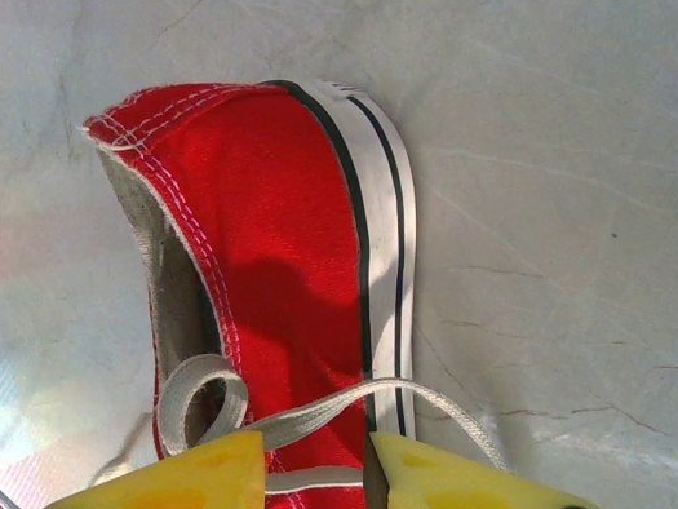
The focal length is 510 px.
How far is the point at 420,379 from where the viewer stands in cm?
16.3

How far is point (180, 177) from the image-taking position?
0.366ft

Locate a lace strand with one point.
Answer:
[332,403]

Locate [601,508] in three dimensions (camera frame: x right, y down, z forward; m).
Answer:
(0.069, 0.067, 0.136)

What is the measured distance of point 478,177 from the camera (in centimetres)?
13.6

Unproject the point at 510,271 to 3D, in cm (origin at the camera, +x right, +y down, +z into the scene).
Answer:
(4.5, 0.5, 13.7)

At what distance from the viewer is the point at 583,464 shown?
136mm

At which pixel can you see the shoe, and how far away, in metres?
(280, 226), 0.124 metres

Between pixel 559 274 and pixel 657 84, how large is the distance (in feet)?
0.15

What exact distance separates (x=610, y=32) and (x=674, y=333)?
0.221ft

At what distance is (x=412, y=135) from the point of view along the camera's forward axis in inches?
5.72

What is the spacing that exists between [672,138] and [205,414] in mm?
128

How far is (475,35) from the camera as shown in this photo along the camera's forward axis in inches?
5.06

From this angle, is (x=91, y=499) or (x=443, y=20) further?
(x=443, y=20)

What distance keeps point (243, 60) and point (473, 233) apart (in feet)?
0.33

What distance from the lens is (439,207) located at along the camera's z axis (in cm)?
14.5

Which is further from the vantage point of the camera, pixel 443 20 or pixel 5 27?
pixel 5 27

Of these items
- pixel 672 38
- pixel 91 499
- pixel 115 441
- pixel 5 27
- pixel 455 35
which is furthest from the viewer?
pixel 115 441

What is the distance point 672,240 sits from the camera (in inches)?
4.46
